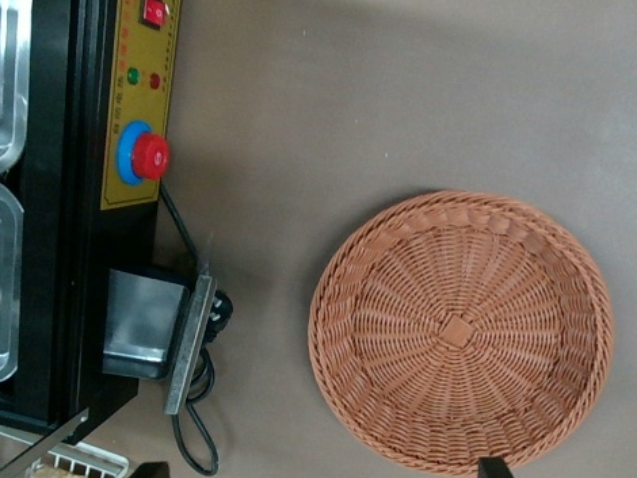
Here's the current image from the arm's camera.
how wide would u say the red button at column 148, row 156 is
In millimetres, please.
31 mm

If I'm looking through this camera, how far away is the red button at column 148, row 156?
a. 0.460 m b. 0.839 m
a

